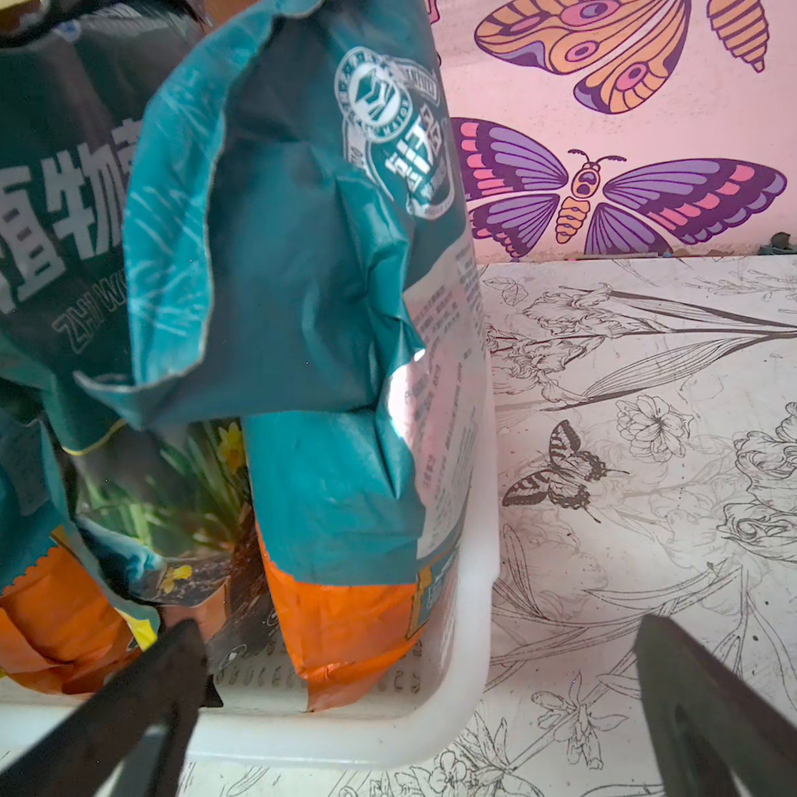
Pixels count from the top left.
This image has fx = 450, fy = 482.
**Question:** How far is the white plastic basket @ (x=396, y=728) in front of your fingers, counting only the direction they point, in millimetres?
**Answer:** 28 millimetres

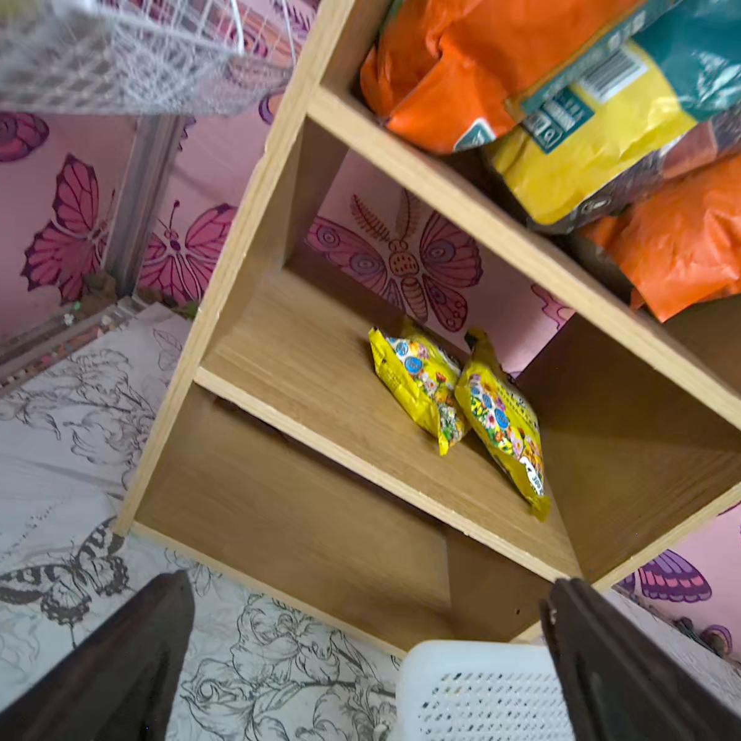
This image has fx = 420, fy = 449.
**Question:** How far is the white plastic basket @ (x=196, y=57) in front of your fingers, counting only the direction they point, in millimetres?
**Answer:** 179 millimetres

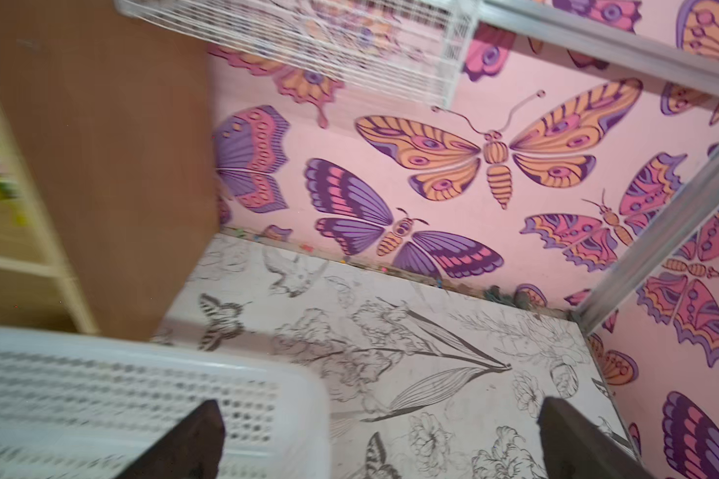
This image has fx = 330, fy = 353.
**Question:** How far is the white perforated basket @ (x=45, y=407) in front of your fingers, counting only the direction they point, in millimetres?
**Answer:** 137 millimetres

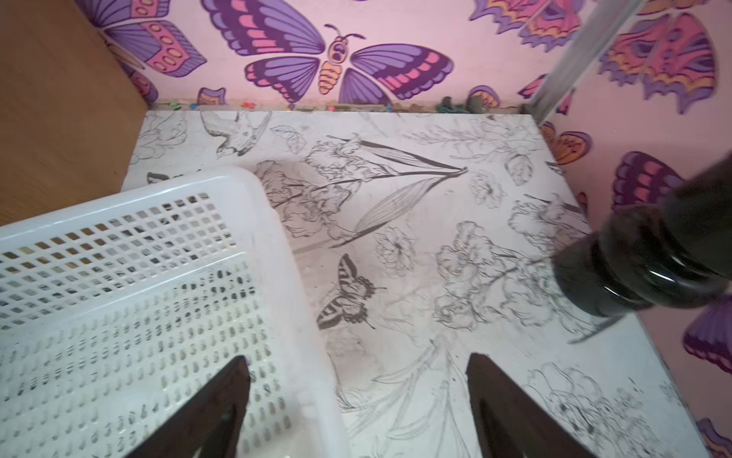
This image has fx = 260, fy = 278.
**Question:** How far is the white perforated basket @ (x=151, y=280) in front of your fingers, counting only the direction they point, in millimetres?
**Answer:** 161 millimetres

